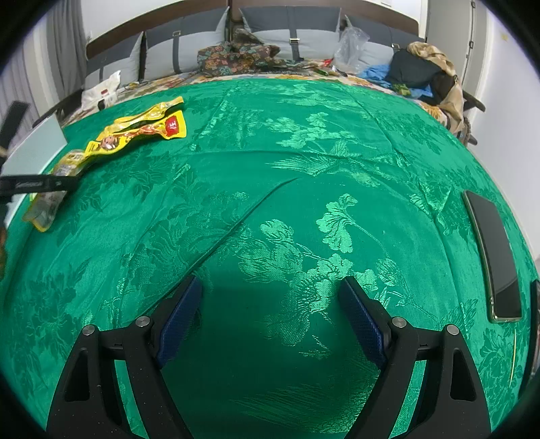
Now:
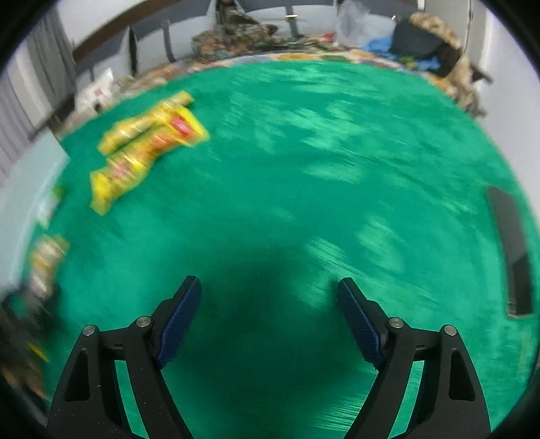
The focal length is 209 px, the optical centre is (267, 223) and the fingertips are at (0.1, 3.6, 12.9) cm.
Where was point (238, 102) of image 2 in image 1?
[226, 109]
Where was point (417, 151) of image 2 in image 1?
[392, 157]
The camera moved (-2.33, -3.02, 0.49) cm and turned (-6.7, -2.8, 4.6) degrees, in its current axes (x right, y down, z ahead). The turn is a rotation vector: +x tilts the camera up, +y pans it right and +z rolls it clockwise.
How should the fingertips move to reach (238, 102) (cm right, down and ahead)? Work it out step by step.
Match in image 1: (226, 109)
Lens distortion: large, but it has little effect on this depth
With the camera's turn undone = (226, 109) rotated by (6.7, 2.8, -4.6) degrees = (223, 80)
Parallax in y = 80 − 102 = -22 px
Pixels from centre = 80 − 223 = -143 px
Depth = (focal length × move down − pixels from centre × move ahead) / parallax = (209 × (-3.02) − (-143) × 0.49) / (-22) = (-631.18 − (-70.07)) / (-22) = -561.11 / (-22) = 25.5 cm
Right of the camera ≈ -4.0 cm
Down from the camera ≈ -16.9 cm
From the fingertips = (right, down, depth) − fingertips = (-4.0, -16.9, 25.5) − (0.1, 3.6, 12.9) = (-4.1, -20.5, 12.6) cm
Between the fingers? no
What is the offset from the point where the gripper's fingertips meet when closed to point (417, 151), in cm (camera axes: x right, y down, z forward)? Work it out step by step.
Match in image 1: (392, 157)
Lens distortion: too large to triangulate
Depth by eye ≈ 18.0 cm
Right of the camera ≈ 17.1 cm
Down from the camera ≈ -8.2 cm
From the fingertips = (right, down, depth) − fingertips = (17.1, -8.2, 18.0) − (0.1, 3.6, 12.9) = (17.0, -11.8, 5.1) cm
Between the fingers? no
